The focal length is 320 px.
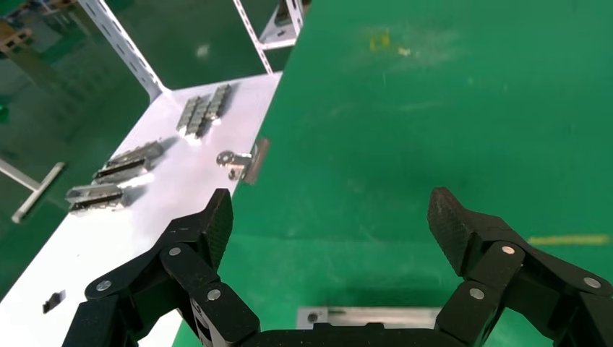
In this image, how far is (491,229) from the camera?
117 millimetres

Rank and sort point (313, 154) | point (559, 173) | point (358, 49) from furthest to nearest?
point (358, 49) → point (313, 154) → point (559, 173)

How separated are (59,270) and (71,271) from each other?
3.2 centimetres

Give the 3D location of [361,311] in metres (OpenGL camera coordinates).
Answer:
(0.044, -0.109, -0.253)

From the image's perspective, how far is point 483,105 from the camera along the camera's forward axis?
0.361m

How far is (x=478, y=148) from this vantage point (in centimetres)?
32.5

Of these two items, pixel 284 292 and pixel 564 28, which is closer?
pixel 284 292

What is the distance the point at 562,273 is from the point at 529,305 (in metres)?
0.015

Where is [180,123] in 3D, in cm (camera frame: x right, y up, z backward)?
(-30.1, 12.8, -74.3)

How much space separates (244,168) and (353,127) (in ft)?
0.483

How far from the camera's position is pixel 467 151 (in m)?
0.326

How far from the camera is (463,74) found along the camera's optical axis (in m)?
0.404

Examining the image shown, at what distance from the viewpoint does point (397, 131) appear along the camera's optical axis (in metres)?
0.372

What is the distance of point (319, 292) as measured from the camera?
0.275 m

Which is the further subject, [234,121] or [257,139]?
[234,121]

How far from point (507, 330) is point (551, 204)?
0.118 meters

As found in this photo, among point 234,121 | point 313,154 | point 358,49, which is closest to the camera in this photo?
point 313,154

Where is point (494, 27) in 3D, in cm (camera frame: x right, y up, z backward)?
(26.9, 21.6, -44.9)

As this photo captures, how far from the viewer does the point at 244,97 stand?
75.4cm

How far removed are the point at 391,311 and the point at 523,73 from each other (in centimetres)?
32.9

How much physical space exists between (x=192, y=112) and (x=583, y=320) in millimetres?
784

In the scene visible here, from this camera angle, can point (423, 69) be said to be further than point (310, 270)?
Yes

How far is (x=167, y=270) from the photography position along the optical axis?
100 mm
